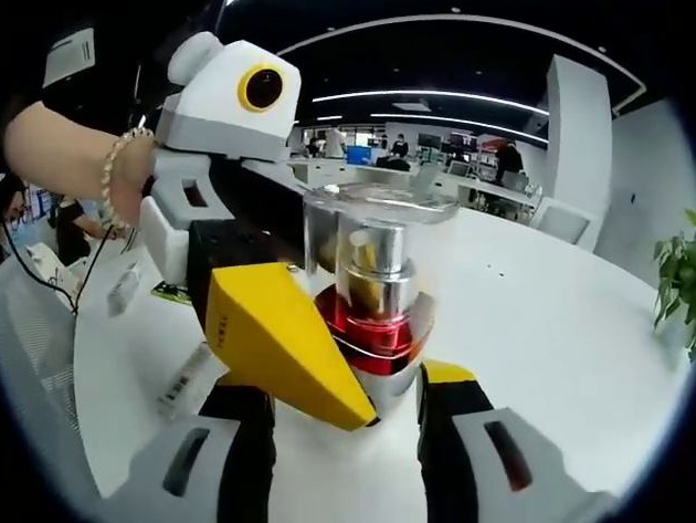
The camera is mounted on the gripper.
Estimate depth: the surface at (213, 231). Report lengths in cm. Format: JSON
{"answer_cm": 6.5}
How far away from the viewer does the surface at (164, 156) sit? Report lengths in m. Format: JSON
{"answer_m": 0.076}
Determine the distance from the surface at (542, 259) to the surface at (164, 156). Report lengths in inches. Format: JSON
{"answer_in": 27.3}
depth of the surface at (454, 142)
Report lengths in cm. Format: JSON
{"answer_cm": 424.1}
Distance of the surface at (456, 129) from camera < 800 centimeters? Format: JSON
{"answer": true}
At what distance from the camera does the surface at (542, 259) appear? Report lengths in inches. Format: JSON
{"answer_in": 17.5}
